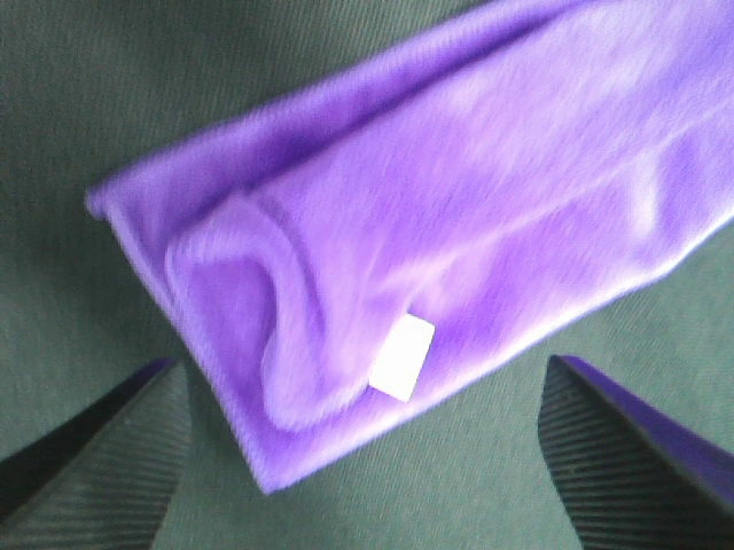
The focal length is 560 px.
Query: What's the lateral misalignment of the purple towel located at x=521, y=165 relative to the jaws?
Result: right 64 millimeters
Query: tcp to the purple towel located at x=521, y=165 along the approach axis, how far
Result: approximately 122 millimeters
Query: Based on the wrist camera, what up or down move of the end effector aligns it with the purple towel located at x=521, y=165?
Result: up 24 millimeters
